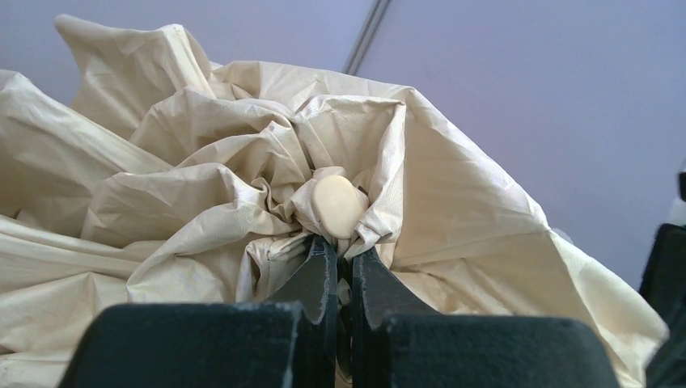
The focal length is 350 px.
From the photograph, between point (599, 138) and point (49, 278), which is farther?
point (599, 138)

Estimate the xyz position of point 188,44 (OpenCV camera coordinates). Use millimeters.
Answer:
(-81, -77, 175)

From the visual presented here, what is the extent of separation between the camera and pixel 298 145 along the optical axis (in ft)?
0.460

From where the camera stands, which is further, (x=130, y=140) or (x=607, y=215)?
(x=607, y=215)

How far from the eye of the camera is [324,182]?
4.85 inches

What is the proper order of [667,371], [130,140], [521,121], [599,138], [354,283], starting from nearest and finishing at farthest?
1. [354,283]
2. [130,140]
3. [667,371]
4. [599,138]
5. [521,121]

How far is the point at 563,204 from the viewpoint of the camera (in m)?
0.720

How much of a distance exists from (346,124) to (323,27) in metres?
0.732

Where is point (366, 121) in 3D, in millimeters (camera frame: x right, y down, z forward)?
(7, -31, 144)

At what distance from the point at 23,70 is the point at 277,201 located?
1.785 feet

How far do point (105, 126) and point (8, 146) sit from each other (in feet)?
0.129

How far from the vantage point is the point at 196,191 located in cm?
14.4

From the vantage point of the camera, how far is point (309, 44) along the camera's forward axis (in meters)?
0.790

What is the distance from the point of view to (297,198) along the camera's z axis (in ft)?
0.408

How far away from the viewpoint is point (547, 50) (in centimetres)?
65.8

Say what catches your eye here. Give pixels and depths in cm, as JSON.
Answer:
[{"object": "small cream cap", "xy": [337, 205], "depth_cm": 12.2}]

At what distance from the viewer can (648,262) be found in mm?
262

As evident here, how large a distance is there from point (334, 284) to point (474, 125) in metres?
0.781
